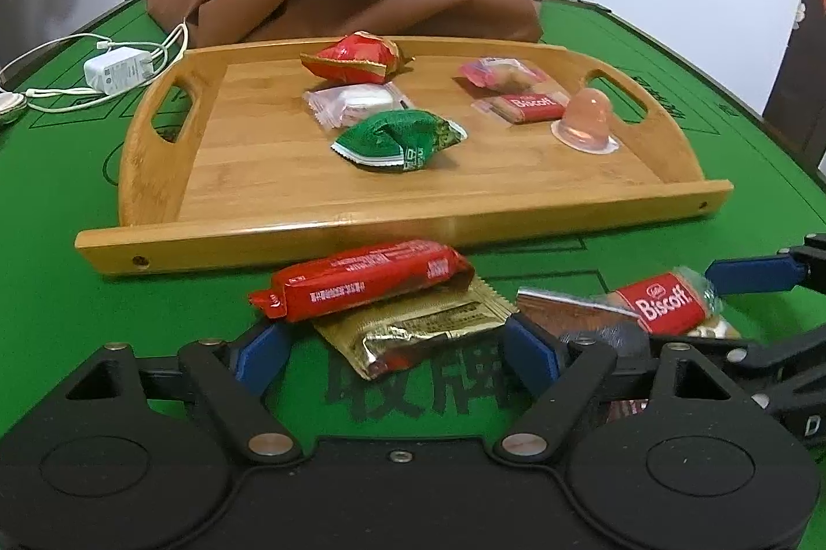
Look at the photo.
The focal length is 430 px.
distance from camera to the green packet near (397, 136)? 9in
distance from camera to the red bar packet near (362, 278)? 6in
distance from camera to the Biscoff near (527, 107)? 12in
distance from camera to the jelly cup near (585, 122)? 11in
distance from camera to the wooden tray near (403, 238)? 7in
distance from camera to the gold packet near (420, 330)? 6in
